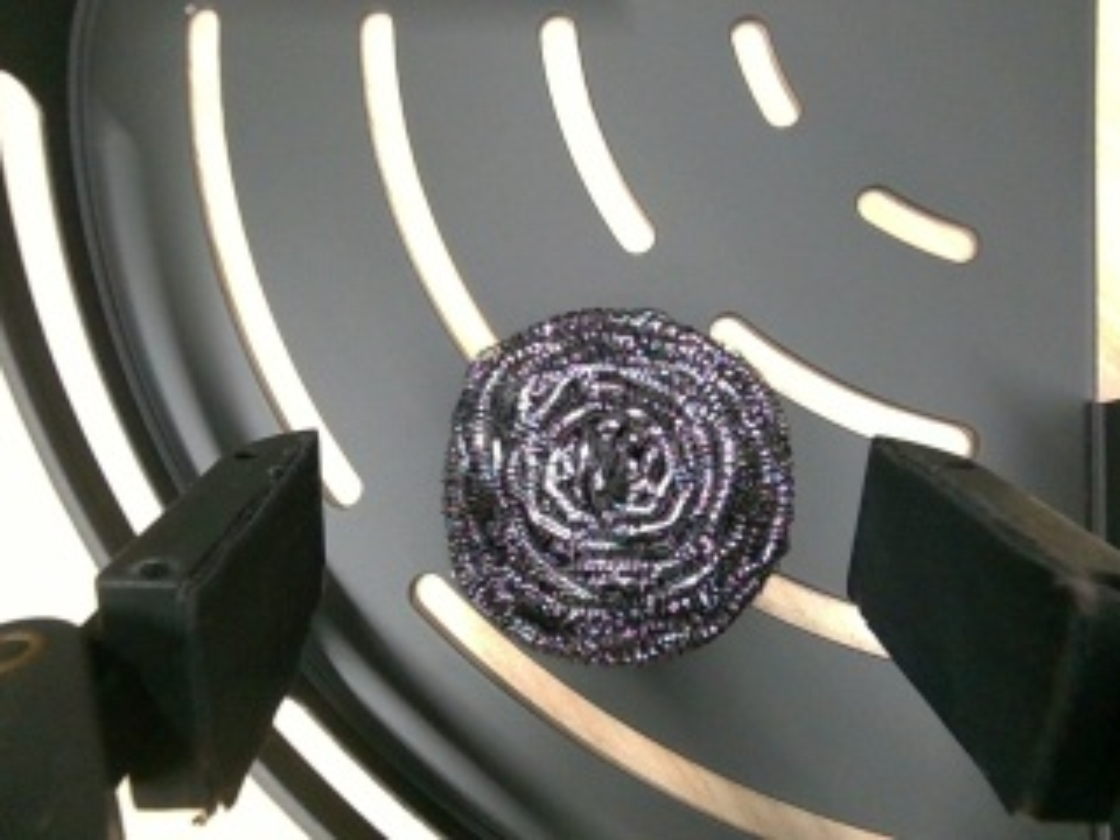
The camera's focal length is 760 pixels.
Query: How far do you reckon the steel wool scouring ball near (621, 484) is from the dark fan-shaped slotted tray near (908, 106)? A rough figure will do. Reply in plain English.
Result: About 11cm.
Query: the steel wool scouring ball near (621, 484) how wide
A rough figure will do. Reply in plain English.
Result: It measures about 5cm.
